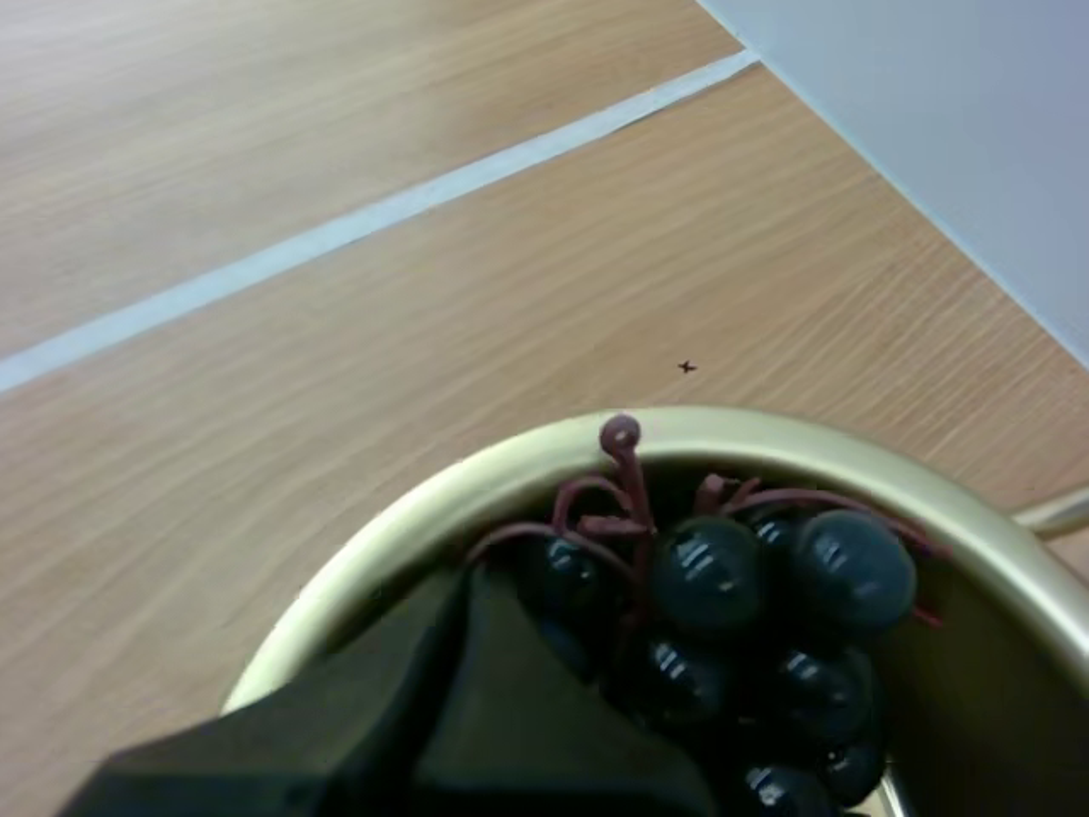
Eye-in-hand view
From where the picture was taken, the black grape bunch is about 4 inches away.
